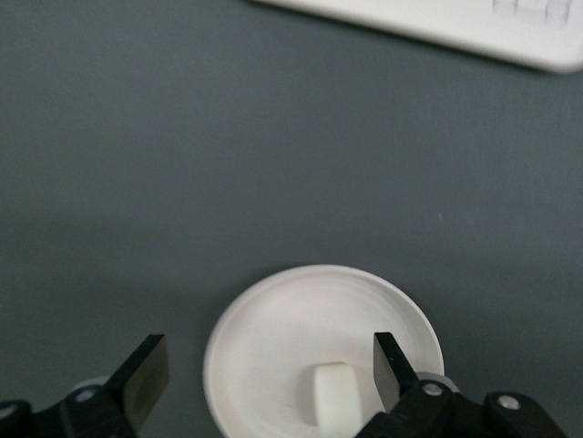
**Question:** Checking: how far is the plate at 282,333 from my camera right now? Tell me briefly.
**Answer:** 314 millimetres from the camera.

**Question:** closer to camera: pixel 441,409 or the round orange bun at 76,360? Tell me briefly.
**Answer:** I don't see a round orange bun.

